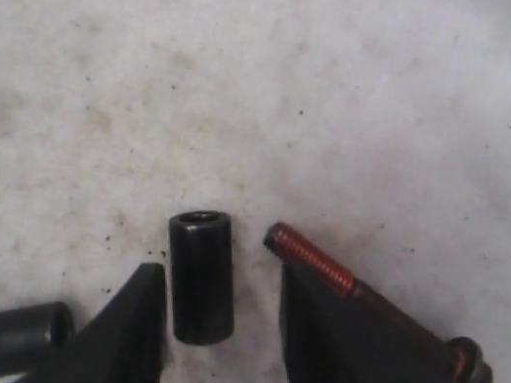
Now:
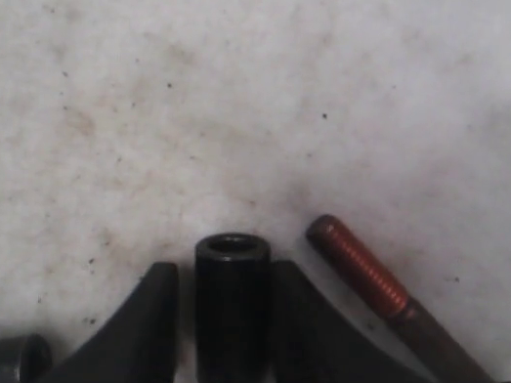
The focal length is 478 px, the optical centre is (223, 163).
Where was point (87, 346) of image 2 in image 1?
on the gripper
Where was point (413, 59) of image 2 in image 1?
[373, 64]
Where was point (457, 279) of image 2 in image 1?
[413, 250]
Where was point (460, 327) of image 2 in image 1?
[421, 290]
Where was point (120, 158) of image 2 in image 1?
[132, 149]
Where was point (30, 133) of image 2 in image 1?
[57, 129]
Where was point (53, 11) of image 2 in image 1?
[77, 28]
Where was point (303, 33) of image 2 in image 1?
[282, 44]
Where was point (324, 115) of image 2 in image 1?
[301, 112]
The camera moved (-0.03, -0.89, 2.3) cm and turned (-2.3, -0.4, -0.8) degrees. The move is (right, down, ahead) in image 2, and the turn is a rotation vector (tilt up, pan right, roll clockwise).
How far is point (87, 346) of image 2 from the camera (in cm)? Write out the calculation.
In image 1: it moves with the camera, so can't triangulate
Estimated depth ≈ 7.8 cm
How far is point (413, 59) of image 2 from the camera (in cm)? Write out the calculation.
In image 1: (373, 64)
Lens distortion: small
With the camera's turn undone = (373, 64) rotated by (2.3, 0.4, 0.8) degrees = (380, 46)
Parallax in x = 380 - 413 = -33 px
Pixels from centre = 380 - 223 = 157 px
Depth = (focal length * move right - pixels from centre * move ahead) / parallax = (478 * (-0.03) - 157 * 2.3) / (-33) = (-14.34 - 361.1) / (-33) = -375.44 / (-33) = 11.4 cm
